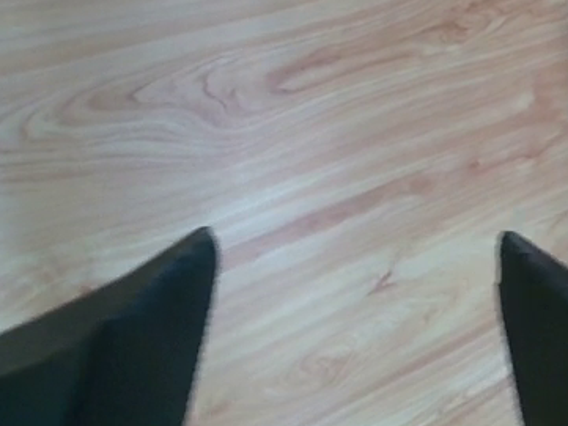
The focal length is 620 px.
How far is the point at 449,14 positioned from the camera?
40.6 centimetres

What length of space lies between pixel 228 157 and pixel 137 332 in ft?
0.89

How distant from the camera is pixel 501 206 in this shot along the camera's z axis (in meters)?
0.47

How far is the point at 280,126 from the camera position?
1.241 feet

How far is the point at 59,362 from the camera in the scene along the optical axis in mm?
80

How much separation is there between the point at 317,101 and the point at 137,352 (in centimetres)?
29.8

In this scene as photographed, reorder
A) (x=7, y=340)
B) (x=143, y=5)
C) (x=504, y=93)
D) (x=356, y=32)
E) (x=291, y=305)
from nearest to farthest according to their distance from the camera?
(x=7, y=340) → (x=143, y=5) → (x=356, y=32) → (x=291, y=305) → (x=504, y=93)

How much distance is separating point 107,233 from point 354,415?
0.738 ft

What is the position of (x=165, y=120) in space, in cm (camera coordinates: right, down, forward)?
(-6.5, -5.2, 35.1)

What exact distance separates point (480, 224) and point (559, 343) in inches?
14.70

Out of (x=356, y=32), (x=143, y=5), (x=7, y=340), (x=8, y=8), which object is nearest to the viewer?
(x=7, y=340)

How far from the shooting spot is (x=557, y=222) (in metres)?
0.49

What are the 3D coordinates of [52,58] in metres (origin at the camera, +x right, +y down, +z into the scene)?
(-0.116, -0.079, 0.321)

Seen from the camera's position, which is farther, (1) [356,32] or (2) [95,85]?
(1) [356,32]

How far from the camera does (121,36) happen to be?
331 mm

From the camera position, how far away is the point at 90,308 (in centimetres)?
10.1

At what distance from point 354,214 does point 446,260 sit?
9.1cm

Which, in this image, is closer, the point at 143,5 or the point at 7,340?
the point at 7,340

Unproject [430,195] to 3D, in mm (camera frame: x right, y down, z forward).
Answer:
(106, -12, 435)

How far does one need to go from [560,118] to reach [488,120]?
0.08m

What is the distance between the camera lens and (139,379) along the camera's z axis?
4.14 inches

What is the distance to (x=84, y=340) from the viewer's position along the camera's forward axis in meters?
0.09

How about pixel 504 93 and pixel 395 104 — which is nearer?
pixel 395 104
